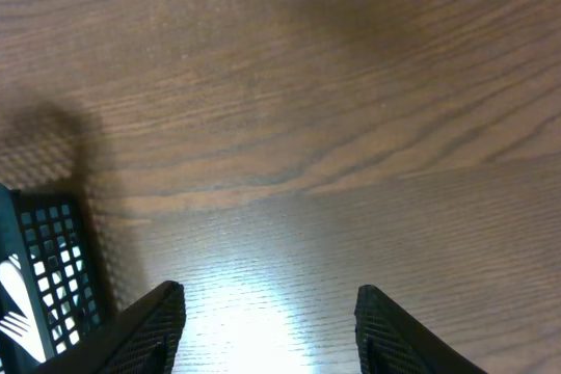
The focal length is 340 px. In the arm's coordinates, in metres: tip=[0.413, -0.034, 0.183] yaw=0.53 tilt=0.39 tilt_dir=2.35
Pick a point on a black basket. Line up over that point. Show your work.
Black basket: pixel (48, 244)
Going straight down, the gripper lands at: (292, 215)
Gap right in the picture ≈ -0.182 m
Gap up in the picture ≈ -0.021 m
Picture right, in the arm's axes = (cos(yaw), sin(yaw)) = (cos(0.53), sin(0.53)) = (0.863, 0.506)
Picture up, in the arm's axes = (-sin(yaw), cos(yaw)) = (-0.506, 0.863)
Move = gap right × picture right + gap up × picture up = -0.182 × (0.863, 0.506) + (-0.021) × (-0.506, 0.863) = (-0.146, -0.110) m
New position = tip + move = (0.413, -0.034) + (-0.146, -0.110) = (0.267, -0.144) m
Length of the move = √((-0.146)² + (-0.110)²) = 0.183 m
Lined up before moving (within 0.02 m)? 0.183 ≥ 0.02, so no
